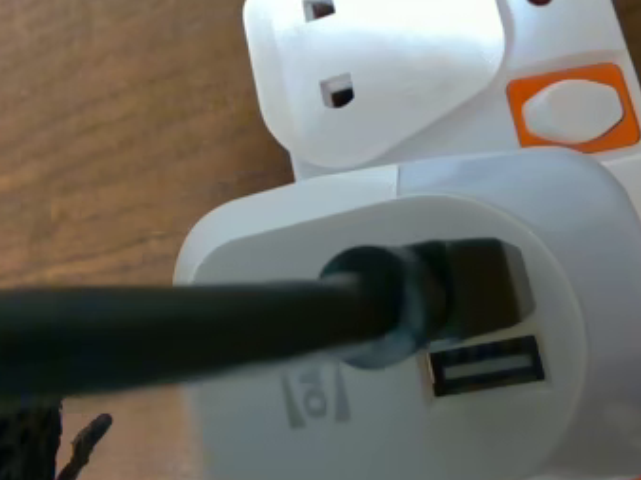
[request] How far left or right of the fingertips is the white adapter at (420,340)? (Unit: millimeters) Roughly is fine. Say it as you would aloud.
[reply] eight millimetres right
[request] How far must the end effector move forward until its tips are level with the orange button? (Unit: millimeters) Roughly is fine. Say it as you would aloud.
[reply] thirty-one millimetres
